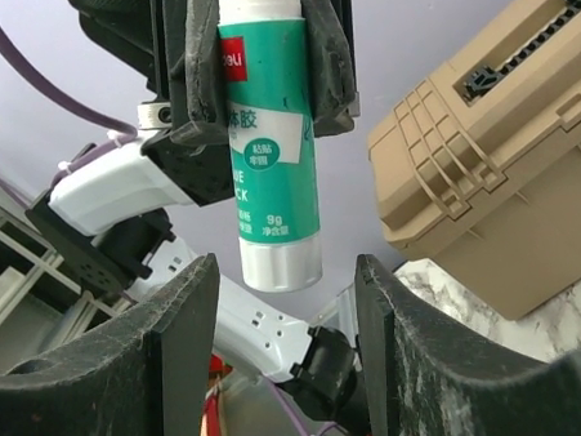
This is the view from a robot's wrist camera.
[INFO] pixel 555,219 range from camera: 0.472 metres.
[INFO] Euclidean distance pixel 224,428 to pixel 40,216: 0.599 metres.
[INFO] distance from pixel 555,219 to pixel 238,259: 0.532 metres.
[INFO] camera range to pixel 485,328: 0.585 metres.
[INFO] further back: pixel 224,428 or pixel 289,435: Pixel 224,428.
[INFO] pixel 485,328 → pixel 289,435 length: 0.342 metres.
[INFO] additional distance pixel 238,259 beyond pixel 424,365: 0.804 metres.
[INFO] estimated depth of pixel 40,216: 0.456 metres.
